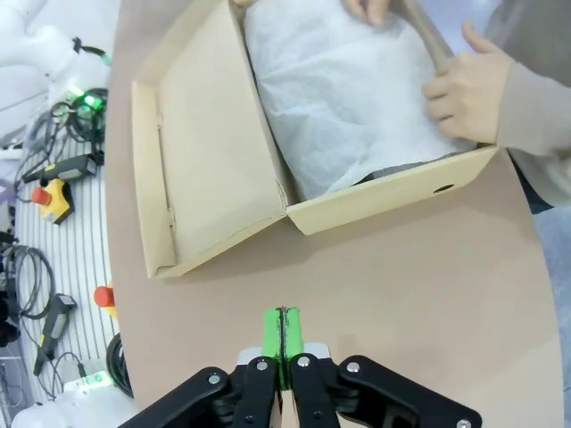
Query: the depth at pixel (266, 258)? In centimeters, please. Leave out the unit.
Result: 40.0
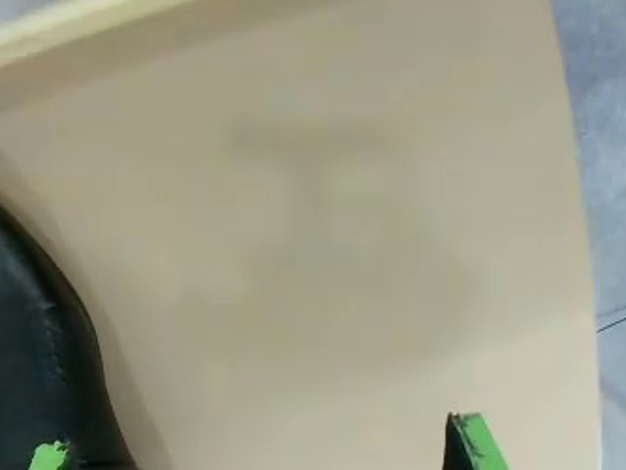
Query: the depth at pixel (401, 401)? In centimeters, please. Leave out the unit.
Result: 38.8
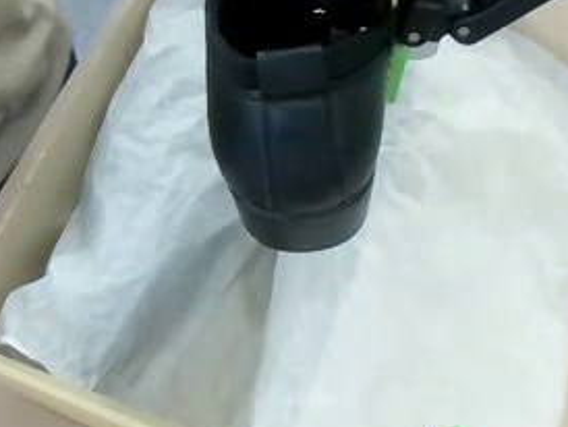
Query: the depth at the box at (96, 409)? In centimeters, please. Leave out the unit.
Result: 37.3
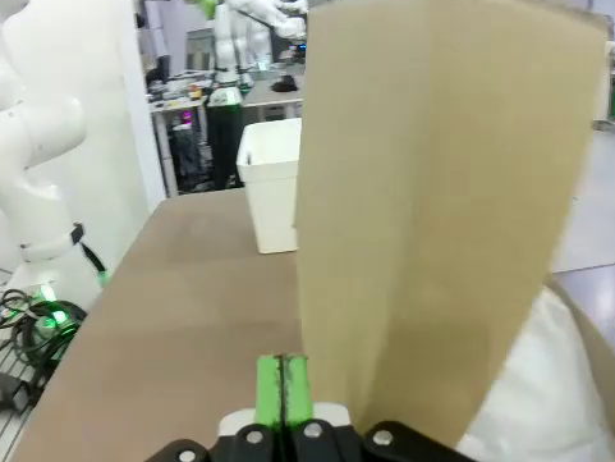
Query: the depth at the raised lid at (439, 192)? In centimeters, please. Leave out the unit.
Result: 9.2
